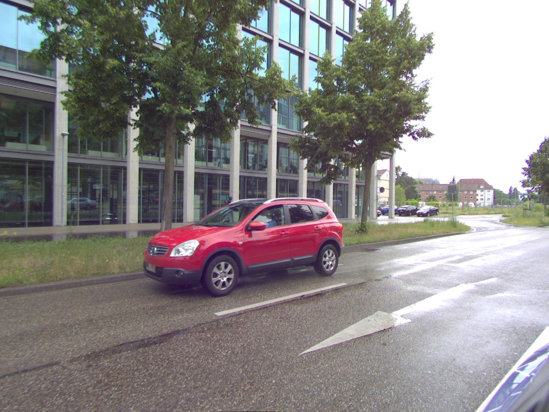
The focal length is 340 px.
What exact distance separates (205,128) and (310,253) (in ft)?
20.7

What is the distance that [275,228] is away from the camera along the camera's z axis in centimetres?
640

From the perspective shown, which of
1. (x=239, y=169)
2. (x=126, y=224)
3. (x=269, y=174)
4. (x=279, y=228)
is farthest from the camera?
(x=269, y=174)

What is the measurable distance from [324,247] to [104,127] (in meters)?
6.33

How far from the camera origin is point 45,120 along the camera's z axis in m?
19.0

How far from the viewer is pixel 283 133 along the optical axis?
27914 millimetres

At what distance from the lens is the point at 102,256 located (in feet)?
26.8

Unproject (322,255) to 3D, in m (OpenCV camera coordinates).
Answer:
(1.02, 1.02, 7.36)

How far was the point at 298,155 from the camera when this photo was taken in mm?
18332

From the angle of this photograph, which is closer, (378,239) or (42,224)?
(378,239)

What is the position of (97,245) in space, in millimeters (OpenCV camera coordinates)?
(-5758, 1233, 10727)

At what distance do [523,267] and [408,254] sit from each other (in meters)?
2.83

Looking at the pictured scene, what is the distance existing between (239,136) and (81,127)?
15.5m

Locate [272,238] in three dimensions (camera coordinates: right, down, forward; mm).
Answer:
(-51, 568, 6281)

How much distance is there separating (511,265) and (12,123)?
31.6 metres

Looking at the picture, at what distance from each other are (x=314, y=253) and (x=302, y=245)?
424 mm

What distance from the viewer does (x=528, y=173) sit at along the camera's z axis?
45199 mm

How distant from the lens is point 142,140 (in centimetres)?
1091

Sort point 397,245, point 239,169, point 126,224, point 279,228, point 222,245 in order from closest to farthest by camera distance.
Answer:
point 222,245
point 279,228
point 397,245
point 126,224
point 239,169

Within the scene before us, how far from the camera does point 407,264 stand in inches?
349

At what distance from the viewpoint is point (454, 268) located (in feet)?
28.1

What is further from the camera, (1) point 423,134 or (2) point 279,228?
(1) point 423,134

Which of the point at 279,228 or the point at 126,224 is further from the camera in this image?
the point at 126,224
